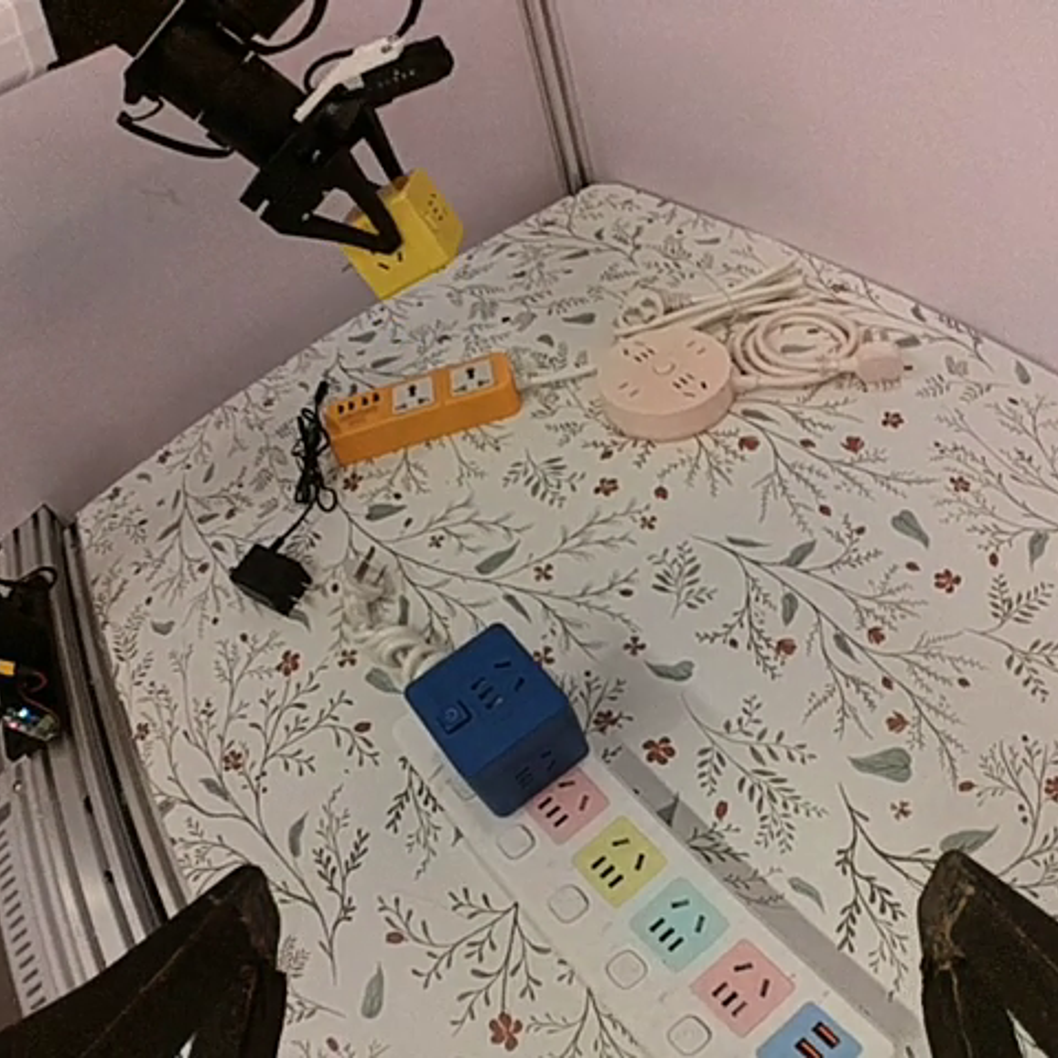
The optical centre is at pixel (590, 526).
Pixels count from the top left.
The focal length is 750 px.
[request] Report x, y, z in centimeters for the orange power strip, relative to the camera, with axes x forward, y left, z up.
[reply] 57.1, 16.2, 8.2
